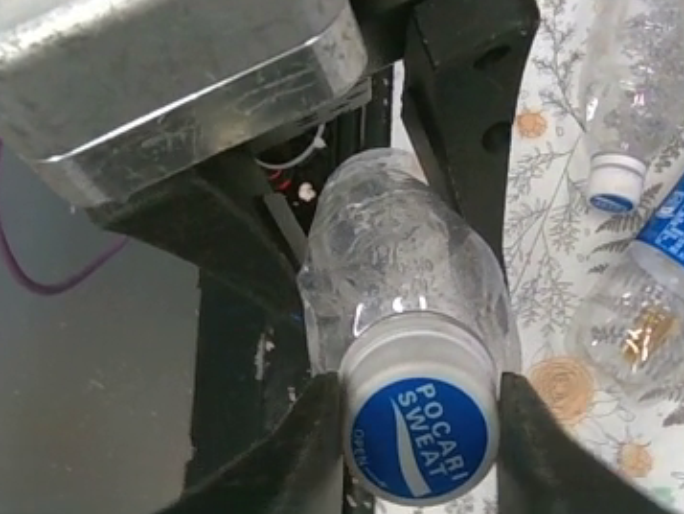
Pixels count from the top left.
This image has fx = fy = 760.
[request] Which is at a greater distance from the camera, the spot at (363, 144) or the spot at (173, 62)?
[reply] the spot at (363, 144)
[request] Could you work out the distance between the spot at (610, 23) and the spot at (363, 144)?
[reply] roughly 18.1cm
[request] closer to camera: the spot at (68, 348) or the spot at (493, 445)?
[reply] the spot at (493, 445)
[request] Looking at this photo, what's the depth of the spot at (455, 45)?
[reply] roughly 13.4cm
